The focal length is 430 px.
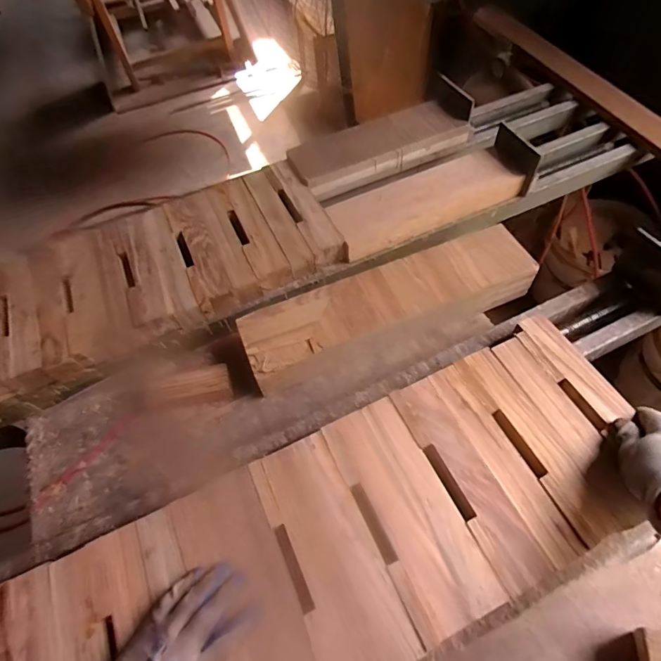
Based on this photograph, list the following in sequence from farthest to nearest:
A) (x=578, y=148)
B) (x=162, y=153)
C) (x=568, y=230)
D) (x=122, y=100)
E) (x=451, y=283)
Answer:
1. (x=122, y=100)
2. (x=162, y=153)
3. (x=568, y=230)
4. (x=578, y=148)
5. (x=451, y=283)

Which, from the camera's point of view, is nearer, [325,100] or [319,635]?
[319,635]

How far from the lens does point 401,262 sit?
2.314ft

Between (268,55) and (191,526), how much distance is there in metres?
2.684

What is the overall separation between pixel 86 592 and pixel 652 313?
834 millimetres

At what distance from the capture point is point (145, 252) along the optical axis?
71.8 centimetres

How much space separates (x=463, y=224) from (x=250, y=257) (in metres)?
0.396

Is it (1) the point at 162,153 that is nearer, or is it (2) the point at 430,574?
(2) the point at 430,574

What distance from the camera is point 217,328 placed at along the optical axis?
0.707 meters

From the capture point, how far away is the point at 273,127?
7.337 feet

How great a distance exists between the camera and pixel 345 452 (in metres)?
0.530

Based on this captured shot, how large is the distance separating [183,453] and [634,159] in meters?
1.013

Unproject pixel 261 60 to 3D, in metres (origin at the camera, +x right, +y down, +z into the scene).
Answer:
(-0.398, -1.550, 2.457)

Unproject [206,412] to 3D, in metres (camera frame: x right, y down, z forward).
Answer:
(-0.191, 0.126, 0.657)

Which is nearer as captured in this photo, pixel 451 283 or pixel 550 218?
pixel 451 283

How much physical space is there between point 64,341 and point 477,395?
0.588 metres

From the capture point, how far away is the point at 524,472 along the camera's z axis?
1.640 ft

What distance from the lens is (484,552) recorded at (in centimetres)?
45.7

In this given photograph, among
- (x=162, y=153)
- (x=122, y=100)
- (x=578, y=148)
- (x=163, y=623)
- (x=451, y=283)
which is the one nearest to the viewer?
(x=163, y=623)

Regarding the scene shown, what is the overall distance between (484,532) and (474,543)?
0.054ft

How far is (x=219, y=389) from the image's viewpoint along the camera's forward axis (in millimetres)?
650

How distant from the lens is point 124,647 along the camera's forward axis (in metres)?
0.429

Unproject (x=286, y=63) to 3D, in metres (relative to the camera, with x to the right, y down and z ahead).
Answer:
(-0.255, -1.546, 2.475)
